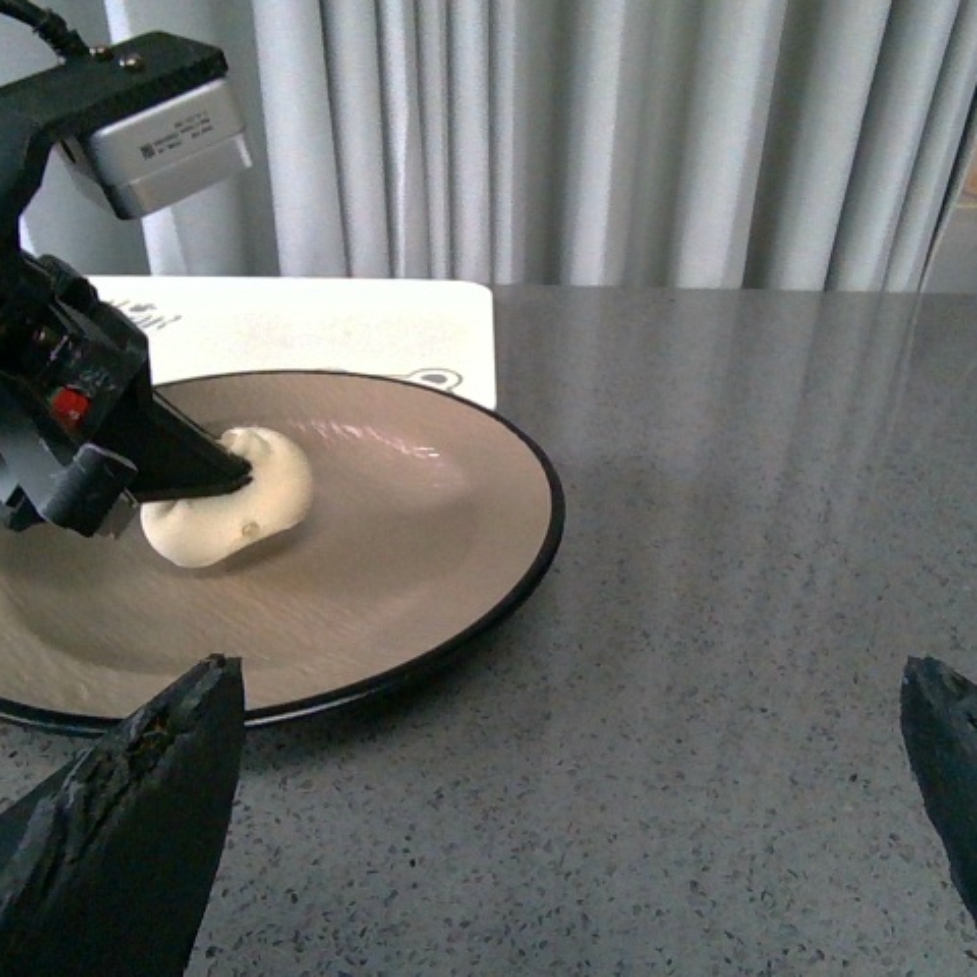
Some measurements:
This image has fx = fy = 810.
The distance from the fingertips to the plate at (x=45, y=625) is 21.0 cm.
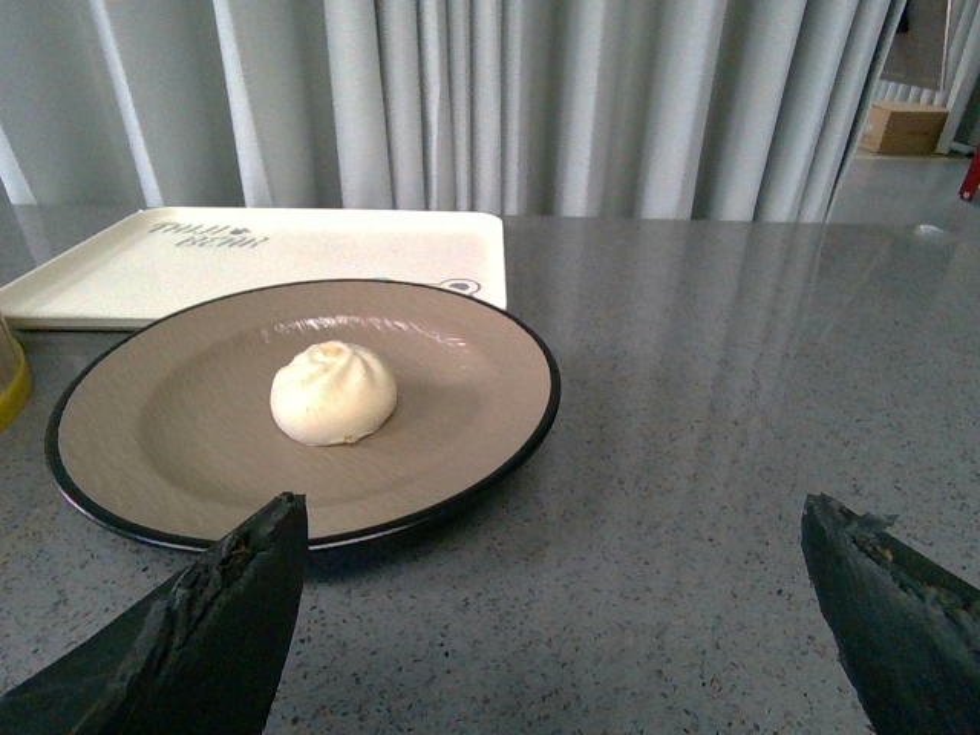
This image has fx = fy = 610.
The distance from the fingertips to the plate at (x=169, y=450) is 22.3 cm.
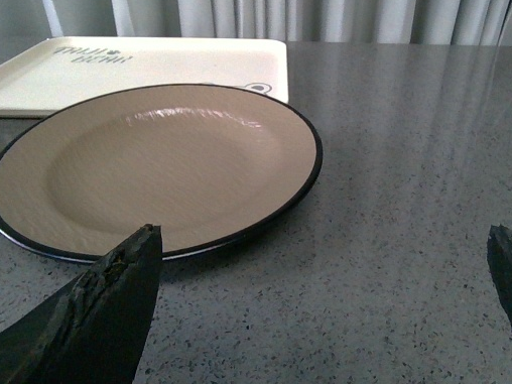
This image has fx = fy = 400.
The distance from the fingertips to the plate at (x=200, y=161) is 23.6 cm.
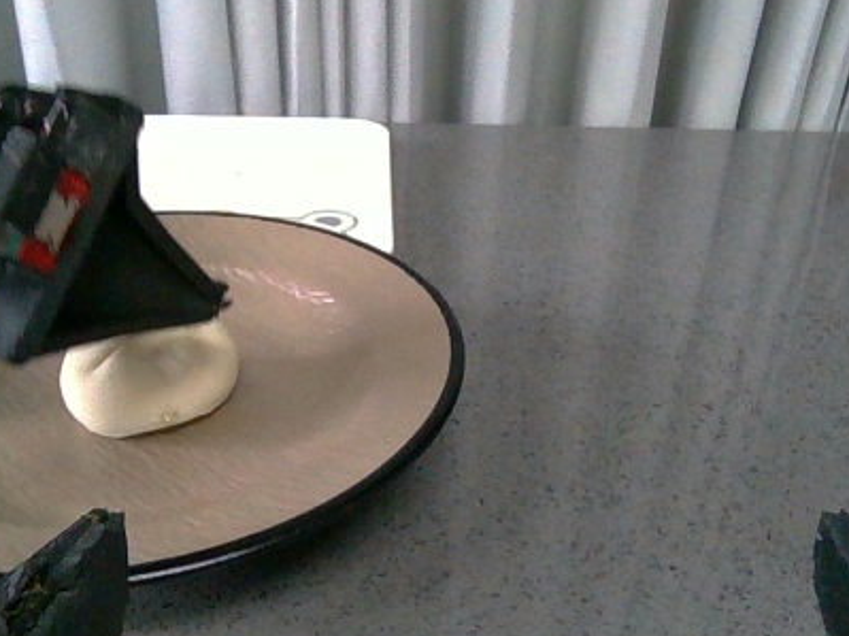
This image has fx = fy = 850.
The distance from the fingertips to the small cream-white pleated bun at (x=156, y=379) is 19.3 cm.
